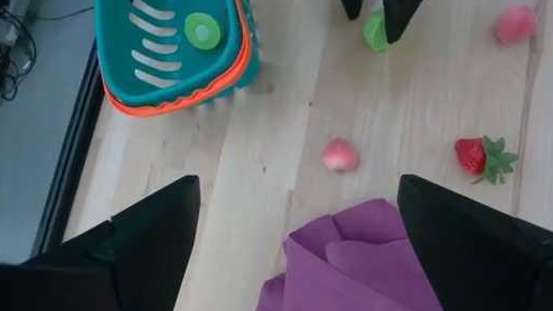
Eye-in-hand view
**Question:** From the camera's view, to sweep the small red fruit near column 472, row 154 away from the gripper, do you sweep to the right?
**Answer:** Yes

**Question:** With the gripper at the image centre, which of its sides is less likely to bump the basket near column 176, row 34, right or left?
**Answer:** Right

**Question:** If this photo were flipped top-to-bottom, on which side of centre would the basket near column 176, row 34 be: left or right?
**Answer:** Left

